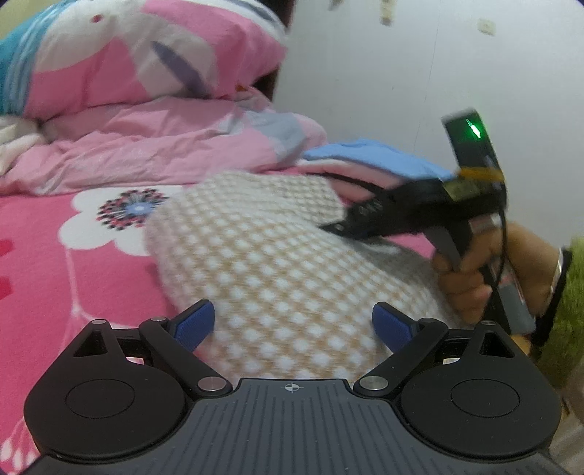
Looking at pixel [307, 35] and pixel [191, 252], the camera sits closer to pixel [191, 252].
Relative to the camera, pixel [340, 354] sits at a depth of 13.1cm.
Judging by eye, pixel [85, 95] is 40.0cm from the camera.
The straight-line distance between pixel [243, 148] and pixel [85, 95] is 39.5cm.
Seen from the camera, pixel [164, 113] lies at a depth of 50.0cm.
distance from pixel [453, 65] to pixel [340, 354] is roughly 150.7cm
The scene depth at pixel [243, 148] is 55.9cm.
